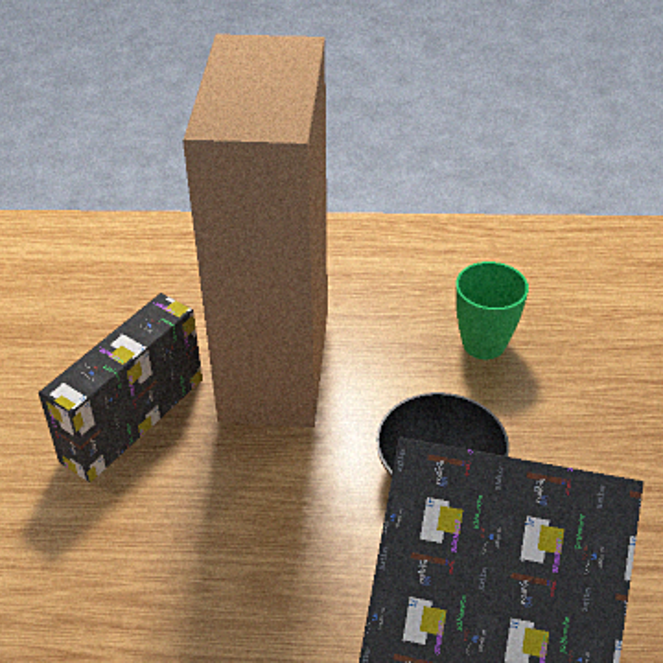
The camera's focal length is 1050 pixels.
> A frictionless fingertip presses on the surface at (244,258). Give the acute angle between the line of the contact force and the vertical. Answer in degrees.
90°
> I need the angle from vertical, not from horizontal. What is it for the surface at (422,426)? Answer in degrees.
46°
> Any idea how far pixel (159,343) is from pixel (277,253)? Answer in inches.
5.2in
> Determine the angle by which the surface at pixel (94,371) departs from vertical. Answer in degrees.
90°
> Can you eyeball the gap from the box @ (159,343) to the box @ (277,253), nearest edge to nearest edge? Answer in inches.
0.7in
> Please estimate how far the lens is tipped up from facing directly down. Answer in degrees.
45°
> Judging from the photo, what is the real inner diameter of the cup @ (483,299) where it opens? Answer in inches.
2.0in
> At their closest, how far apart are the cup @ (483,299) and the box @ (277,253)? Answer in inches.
4.0in
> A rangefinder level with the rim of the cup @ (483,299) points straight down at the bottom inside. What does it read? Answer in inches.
2.3in
